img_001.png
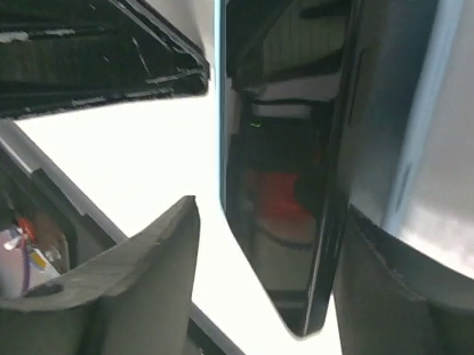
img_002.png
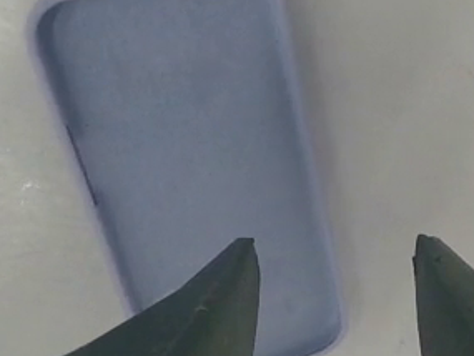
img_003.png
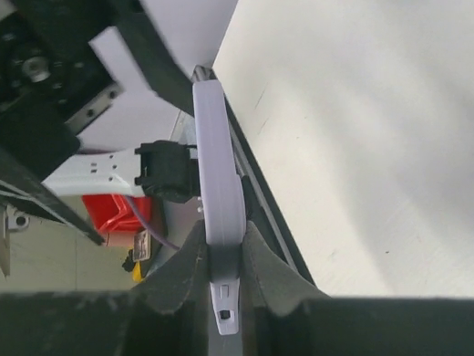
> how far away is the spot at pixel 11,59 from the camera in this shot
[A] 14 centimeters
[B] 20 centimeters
[B] 20 centimeters
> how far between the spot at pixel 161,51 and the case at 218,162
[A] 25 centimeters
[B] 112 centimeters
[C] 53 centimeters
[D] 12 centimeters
[D] 12 centimeters
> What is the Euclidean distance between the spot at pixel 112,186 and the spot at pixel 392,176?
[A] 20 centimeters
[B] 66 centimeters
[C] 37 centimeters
[C] 37 centimeters
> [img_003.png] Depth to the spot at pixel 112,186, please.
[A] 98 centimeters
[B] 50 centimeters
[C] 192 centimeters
[B] 50 centimeters
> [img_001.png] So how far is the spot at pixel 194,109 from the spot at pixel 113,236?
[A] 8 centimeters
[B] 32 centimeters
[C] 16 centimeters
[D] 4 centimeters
[C] 16 centimeters
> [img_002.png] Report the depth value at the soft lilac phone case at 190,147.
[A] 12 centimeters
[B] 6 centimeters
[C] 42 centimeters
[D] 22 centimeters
[D] 22 centimeters
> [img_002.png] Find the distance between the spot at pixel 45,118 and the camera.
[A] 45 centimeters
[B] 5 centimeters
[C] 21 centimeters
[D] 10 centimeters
[C] 21 centimeters
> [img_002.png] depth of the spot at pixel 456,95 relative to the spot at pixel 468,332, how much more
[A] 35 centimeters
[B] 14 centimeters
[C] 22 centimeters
[B] 14 centimeters
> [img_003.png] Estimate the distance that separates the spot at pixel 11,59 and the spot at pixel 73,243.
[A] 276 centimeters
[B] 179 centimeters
[A] 276 centimeters
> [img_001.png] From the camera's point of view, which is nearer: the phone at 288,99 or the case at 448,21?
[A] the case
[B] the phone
[A] the case
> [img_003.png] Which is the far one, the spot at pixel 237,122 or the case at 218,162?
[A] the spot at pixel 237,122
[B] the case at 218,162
[A] the spot at pixel 237,122
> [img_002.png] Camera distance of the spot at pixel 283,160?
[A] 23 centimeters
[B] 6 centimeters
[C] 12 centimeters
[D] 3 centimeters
[A] 23 centimeters
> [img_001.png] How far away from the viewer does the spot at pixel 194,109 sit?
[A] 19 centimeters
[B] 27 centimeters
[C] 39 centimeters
[A] 19 centimeters
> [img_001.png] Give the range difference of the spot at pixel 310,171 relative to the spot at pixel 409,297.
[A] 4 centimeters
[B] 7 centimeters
[B] 7 centimeters
